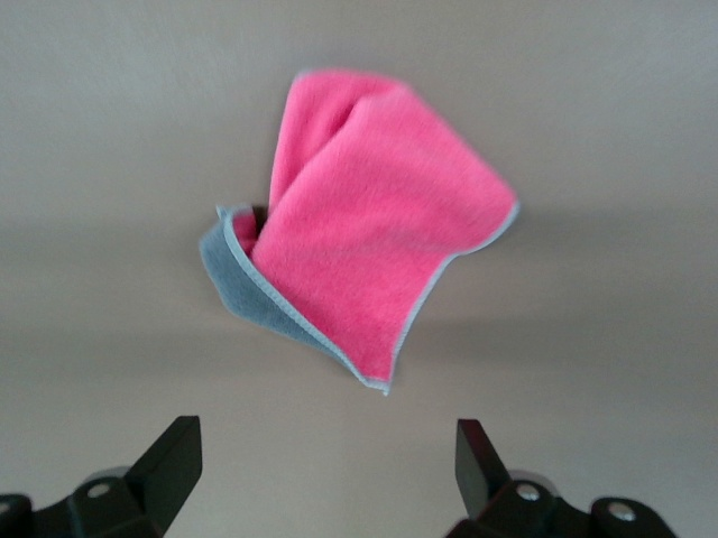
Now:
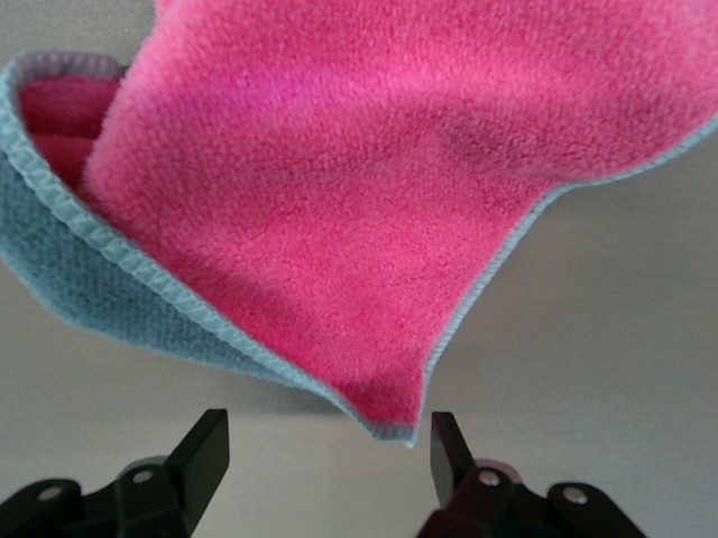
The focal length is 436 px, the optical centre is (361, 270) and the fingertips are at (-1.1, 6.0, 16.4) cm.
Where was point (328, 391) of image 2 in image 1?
[344, 358]
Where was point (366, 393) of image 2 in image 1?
[360, 363]
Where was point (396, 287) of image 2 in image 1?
[375, 306]
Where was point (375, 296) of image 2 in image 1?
[364, 311]
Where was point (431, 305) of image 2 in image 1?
[394, 316]
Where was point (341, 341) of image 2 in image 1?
[347, 333]
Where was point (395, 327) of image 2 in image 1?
[376, 328]
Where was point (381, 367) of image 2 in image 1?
[369, 349]
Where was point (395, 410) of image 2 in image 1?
[376, 373]
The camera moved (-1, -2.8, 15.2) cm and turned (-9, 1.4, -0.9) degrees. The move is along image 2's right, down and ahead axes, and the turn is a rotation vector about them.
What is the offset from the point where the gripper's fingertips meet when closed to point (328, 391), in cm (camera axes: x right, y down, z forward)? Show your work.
Match in image 1: (344, 358)
Lens distortion: small
Without the rotation = (344, 358) rotated by (9, -1.4, 0.9) degrees = (333, 288)
Disparity in y = 288 - 391 = -103 px
Pixels from centre = 288 - 270 = 18 px
Depth = (focal length * move down - pixels from centre * move ahead) / disparity = (436 * (-2.8) - 18 * 15.2) / (-103) = (-1220.8 - 273.6) / (-103) = -1494.4 / (-103) = 14.5 cm
Right of the camera = (x - centre x) * depth / focal length = (328 - 361) * 14.5 / 436 = -1.1 cm
Down from the camera = (y - centre y) * depth / focal length = (391 - 270) * 14.5 / 436 = 4.0 cm
Offset = (right, down, depth) - fingertips = (-1.1, 4.0, 14.5) - (-1.1, 6.0, 16.4) = (0.0, -2.0, -1.9) cm
Is that point where the fingertips would close? no
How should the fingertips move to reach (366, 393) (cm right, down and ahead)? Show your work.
Match in image 1: (360, 363)
Lens distortion: small
Without the rotation = (360, 363) rotated by (9, -1.4, 0.9) degrees = (349, 293)
Disparity in y = 293 - 393 = -100 px
Pixels from centre = 293 - 270 = 23 px
Depth = (focal length * move down - pixels from centre * move ahead) / disparity = (436 * (-2.8) - 23 * 15.2) / (-100) = (-1220.8 - 349.6) / (-100) = -1570.4 / (-100) = 15.7 cm
Right of the camera = (x - centre x) * depth / focal length = (366 - 361) * 15.7 / 436 = 0.2 cm
Down from the camera = (y - centre y) * depth / focal length = (393 - 270) * 15.7 / 436 = 4.4 cm
Offset = (right, down, depth) - fingertips = (0.2, 4.4, 15.7) - (-1.1, 6.0, 16.4) = (1.3, -1.6, -0.7) cm
Is that point where the fingertips would close? maybe
